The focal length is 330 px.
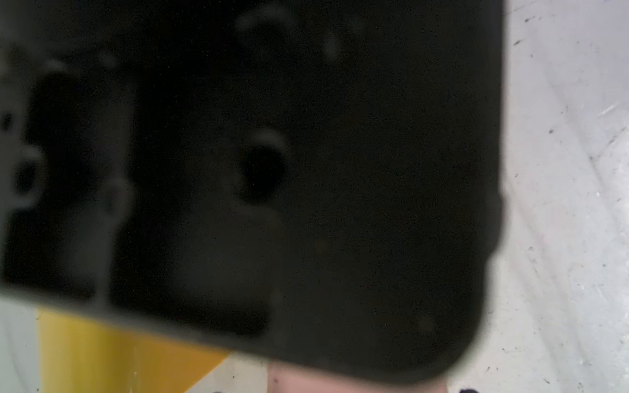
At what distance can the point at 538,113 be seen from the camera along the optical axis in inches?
5.40

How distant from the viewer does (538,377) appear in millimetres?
137

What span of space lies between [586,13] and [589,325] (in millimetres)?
121

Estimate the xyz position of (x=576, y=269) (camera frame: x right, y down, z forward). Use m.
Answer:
(0.112, 0.029, 0.134)

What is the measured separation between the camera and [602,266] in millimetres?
131

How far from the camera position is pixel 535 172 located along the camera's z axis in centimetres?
13.8

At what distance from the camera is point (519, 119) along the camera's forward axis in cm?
13.9

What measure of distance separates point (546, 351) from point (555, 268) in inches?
1.37

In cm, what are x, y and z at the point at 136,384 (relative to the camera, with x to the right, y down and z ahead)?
(-6.5, 6.5, 11.6)

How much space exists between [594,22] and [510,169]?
61 millimetres

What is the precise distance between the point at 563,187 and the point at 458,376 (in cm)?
9.2

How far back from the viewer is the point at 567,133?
0.441 feet

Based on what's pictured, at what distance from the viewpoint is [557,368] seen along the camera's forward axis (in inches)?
5.33

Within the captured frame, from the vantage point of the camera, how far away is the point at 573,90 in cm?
13.4

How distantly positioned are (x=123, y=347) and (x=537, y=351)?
0.169 m

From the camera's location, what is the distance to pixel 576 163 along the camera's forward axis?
0.133 meters

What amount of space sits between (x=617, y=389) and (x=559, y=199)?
8.0 centimetres

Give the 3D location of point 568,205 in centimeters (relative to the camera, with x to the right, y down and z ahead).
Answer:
(10.7, 0.4, 13.4)
